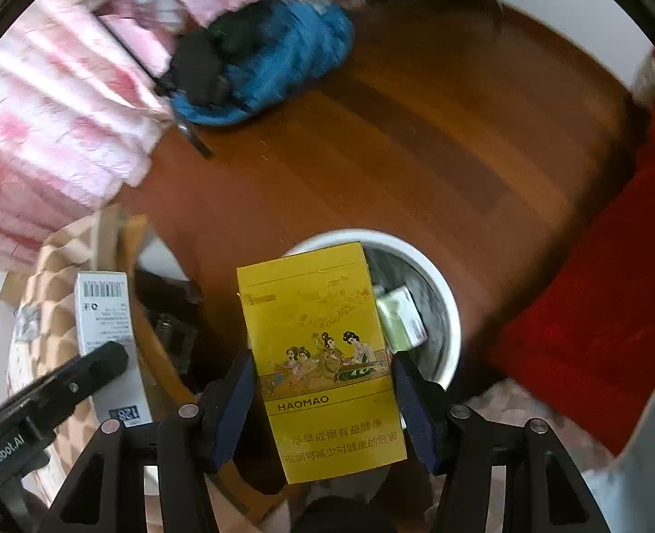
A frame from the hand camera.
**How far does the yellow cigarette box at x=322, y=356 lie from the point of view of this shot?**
11.1 centimetres

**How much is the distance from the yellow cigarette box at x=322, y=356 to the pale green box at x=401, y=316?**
29.9 centimetres

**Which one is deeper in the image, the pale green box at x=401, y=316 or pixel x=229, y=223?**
pixel x=229, y=223

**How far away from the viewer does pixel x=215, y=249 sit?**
69.8 centimetres

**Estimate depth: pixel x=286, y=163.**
70.7 centimetres

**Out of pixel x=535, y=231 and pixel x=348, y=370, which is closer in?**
pixel x=348, y=370

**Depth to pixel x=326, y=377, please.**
10.9 centimetres

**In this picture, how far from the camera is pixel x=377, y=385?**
11.1 centimetres

